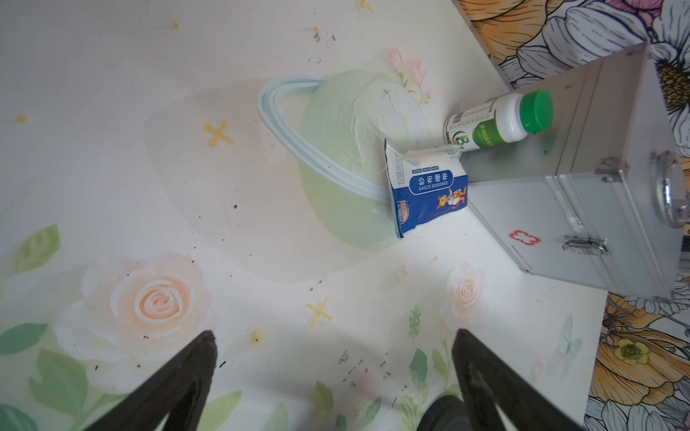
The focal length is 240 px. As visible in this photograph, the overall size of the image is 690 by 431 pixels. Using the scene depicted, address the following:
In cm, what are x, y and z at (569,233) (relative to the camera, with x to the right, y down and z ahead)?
(28.4, 2.9, 29.6)

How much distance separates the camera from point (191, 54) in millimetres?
200

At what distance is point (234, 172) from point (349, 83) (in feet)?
0.515

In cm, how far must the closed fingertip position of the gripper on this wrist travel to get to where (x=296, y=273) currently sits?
15.4

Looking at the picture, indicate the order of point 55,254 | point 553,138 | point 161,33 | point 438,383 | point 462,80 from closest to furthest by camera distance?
point 55,254, point 161,33, point 553,138, point 438,383, point 462,80

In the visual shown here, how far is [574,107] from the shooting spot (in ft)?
0.875

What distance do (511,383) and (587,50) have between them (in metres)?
0.515

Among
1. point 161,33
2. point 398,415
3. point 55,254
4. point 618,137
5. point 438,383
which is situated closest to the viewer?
point 55,254

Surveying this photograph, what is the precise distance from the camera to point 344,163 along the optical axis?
26.9 centimetres

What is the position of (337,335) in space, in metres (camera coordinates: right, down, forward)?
(-0.001, 0.130, 0.265)

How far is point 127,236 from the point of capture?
18.1 cm

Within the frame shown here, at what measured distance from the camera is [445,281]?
1.139 ft

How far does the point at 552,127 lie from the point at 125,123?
414 mm

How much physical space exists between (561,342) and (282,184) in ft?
2.228

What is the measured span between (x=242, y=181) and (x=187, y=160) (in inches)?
1.76

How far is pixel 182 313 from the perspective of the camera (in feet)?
0.648

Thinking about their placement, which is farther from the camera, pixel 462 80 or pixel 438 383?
pixel 462 80

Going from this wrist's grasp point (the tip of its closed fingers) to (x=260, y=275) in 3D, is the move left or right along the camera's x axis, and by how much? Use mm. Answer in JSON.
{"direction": "left", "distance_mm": 72}

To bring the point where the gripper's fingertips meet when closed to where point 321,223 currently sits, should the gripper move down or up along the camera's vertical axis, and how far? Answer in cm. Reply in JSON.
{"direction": "up", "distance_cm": 3.6}

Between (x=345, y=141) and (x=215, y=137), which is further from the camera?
(x=345, y=141)

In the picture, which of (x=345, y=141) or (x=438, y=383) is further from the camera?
(x=438, y=383)

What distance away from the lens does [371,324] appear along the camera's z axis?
28.7 cm

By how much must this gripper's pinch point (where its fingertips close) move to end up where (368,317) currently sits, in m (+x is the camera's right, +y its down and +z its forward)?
(0.036, 0.070, 0.189)

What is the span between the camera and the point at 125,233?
18.0 cm

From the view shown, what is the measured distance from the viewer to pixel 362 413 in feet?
0.919

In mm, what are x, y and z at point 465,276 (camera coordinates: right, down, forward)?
(195, 97, 369)

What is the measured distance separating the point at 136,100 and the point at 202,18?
8.5 cm
